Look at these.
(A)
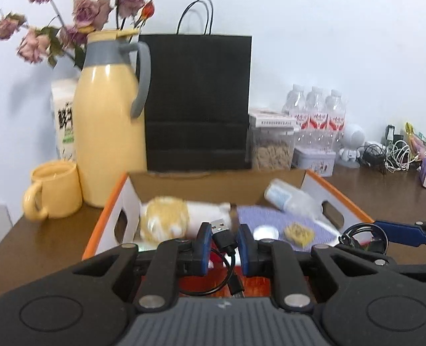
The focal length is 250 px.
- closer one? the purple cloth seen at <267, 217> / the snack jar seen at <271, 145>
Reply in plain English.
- The purple cloth is in front.
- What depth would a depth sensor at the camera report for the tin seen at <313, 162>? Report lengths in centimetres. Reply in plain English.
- Roughly 58.3 cm from the viewpoint.
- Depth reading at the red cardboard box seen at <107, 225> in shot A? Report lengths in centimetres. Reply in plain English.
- 26.6 cm from the camera.
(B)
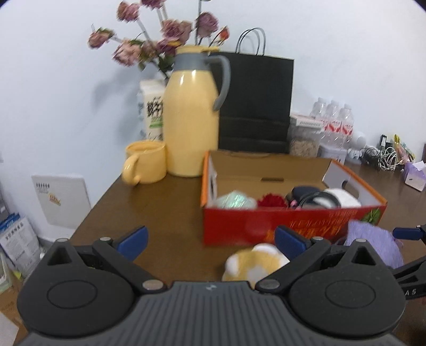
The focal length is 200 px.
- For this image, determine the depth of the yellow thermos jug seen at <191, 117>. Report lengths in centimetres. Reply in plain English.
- 42.3 cm from the camera.
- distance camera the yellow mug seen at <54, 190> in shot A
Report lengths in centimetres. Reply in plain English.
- About 36.1 cm.
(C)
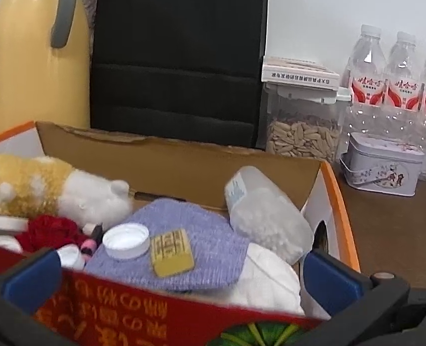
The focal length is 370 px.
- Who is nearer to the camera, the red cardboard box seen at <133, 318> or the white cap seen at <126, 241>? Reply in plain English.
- I'd say the red cardboard box.
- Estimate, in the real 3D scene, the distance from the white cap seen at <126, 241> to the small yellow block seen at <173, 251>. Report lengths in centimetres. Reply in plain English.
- The distance is about 4.3 cm.
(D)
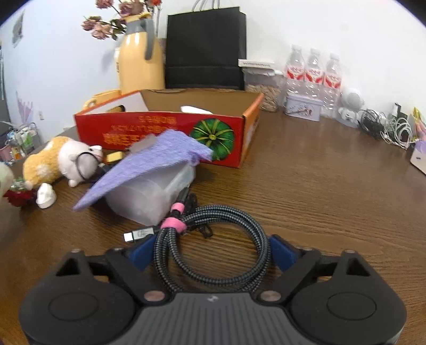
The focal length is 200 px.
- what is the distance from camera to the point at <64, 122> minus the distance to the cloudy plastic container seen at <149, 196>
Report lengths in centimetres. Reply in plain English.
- It's 86.3 cm farther away.
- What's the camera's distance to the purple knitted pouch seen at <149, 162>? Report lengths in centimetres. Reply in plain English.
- Estimated at 17.4 cm.
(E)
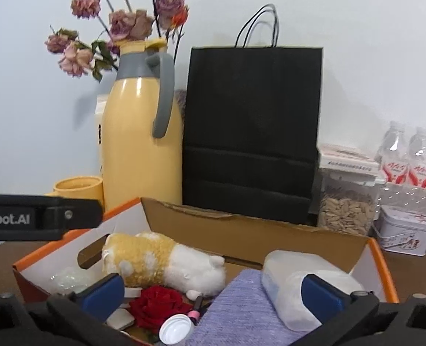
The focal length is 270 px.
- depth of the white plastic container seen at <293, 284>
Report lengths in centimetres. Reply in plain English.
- The depth is 18.2 cm.
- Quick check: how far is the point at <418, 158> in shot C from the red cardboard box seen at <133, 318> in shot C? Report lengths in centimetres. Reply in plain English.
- It's about 44.5 cm.
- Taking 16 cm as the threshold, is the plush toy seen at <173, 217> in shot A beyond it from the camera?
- Yes.
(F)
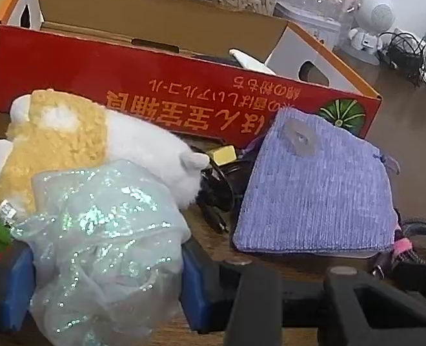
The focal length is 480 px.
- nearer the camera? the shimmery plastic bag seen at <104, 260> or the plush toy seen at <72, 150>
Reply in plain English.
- Going with the shimmery plastic bag.
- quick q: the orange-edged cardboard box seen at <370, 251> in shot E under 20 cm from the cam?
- No.
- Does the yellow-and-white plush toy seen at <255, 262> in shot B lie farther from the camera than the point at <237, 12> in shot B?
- No.
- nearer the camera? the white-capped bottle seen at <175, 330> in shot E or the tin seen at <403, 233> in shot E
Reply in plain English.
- I'd say the white-capped bottle.
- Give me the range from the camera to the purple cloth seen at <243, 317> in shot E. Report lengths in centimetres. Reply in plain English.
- 19.0 cm, roughly.
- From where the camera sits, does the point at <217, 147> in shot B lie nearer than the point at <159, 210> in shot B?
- No.
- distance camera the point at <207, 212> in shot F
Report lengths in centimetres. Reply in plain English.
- Maybe 30.9 cm.
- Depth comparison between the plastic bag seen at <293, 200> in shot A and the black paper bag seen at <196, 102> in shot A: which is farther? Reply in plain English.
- The black paper bag is more distant.
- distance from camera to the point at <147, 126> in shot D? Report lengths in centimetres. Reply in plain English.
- 25.9 cm.
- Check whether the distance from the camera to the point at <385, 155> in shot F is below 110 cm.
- Yes.
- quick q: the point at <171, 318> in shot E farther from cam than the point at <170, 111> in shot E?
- No.
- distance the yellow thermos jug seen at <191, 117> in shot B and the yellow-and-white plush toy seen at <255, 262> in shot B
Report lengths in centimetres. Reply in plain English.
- roughly 33.7 cm
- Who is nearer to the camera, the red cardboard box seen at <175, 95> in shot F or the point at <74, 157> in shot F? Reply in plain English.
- The point at <74, 157> in shot F is in front.
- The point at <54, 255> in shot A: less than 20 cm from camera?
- No.
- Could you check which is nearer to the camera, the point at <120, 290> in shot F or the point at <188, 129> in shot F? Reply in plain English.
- the point at <120, 290> in shot F
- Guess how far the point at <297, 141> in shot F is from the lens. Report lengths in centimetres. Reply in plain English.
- 33.7 cm.
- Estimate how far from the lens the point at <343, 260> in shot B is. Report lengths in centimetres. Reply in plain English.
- Depth: 6.7 cm.
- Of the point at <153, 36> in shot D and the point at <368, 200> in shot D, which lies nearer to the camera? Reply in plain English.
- The point at <368, 200> in shot D is closest.
